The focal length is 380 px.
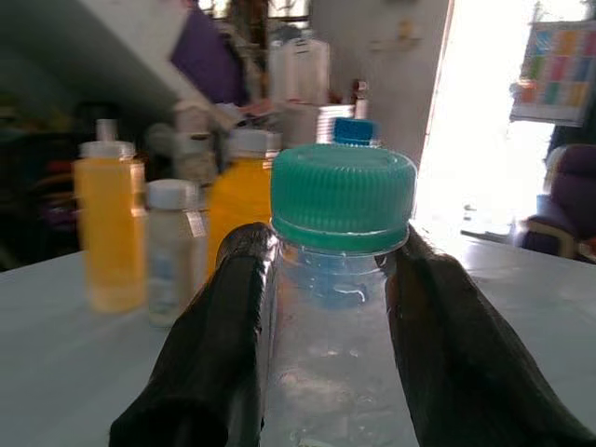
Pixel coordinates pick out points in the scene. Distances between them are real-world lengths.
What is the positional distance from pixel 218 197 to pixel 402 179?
22.2 cm

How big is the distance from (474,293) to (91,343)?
370 millimetres

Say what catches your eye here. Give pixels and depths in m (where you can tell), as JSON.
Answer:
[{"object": "green cap", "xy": [344, 196], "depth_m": 0.073}, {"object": "clear bottle", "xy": [326, 373]}]

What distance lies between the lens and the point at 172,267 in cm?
36.1

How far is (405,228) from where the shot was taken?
3.20 inches

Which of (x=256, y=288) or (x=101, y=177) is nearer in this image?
(x=256, y=288)

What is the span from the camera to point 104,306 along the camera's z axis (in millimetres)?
395

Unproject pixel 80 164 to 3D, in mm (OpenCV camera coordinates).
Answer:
(-205, -51, 354)

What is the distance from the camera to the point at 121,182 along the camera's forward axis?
0.36 m

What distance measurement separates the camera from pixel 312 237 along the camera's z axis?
0.254ft

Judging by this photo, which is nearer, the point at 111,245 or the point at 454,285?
the point at 454,285

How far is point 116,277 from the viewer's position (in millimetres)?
385

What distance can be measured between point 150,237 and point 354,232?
0.32 m

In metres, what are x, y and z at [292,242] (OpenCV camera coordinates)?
(-0.001, 0.005, 0.081)

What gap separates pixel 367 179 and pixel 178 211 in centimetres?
30.2

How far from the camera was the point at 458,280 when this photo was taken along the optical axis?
0.226ft

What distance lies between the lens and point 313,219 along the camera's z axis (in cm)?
7.6
